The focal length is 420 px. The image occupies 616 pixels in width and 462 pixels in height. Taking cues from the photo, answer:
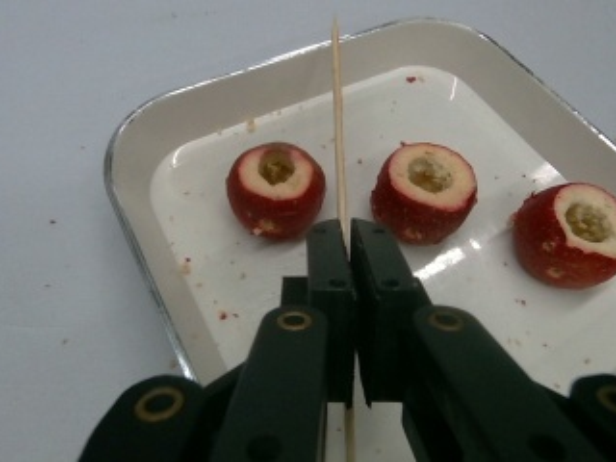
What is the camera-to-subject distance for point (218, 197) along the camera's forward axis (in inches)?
5.35

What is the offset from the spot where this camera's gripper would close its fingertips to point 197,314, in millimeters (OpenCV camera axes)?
(-39, 15, 1)

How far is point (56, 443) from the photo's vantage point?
3.94 inches

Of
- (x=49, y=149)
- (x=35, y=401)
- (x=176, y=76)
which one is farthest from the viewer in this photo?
(x=176, y=76)

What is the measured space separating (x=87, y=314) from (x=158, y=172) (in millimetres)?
50

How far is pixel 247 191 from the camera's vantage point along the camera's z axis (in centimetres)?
11.7

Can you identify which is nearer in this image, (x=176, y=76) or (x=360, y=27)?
(x=176, y=76)

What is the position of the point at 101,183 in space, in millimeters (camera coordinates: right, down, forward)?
(-69, -16, 138)

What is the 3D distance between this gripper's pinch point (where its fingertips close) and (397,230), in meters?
0.022

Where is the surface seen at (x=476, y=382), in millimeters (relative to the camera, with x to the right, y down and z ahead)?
(21, 19, 52)

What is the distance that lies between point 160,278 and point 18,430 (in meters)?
0.050

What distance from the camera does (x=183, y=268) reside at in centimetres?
12.3

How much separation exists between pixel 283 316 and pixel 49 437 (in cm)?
7.7

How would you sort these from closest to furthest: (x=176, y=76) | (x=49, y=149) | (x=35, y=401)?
(x=35, y=401) → (x=49, y=149) → (x=176, y=76)

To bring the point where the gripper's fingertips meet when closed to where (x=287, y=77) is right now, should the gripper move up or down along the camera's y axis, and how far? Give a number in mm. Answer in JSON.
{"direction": "up", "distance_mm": 63}

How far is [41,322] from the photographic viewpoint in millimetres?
114

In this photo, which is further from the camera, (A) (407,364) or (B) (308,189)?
(B) (308,189)

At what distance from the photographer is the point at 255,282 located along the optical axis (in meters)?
0.122

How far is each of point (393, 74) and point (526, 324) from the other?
0.109 m

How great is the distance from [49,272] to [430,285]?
0.113 meters

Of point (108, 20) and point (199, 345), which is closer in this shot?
point (199, 345)

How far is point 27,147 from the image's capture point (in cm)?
14.3

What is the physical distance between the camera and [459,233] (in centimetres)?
13.6

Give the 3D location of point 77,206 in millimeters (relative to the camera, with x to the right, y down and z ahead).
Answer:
(-74, -8, 133)

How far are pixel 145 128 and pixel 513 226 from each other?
120 millimetres

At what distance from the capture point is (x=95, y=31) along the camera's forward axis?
17.6cm

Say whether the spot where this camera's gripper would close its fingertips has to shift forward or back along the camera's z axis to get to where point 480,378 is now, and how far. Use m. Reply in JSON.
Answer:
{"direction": "back", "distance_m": 0.061}
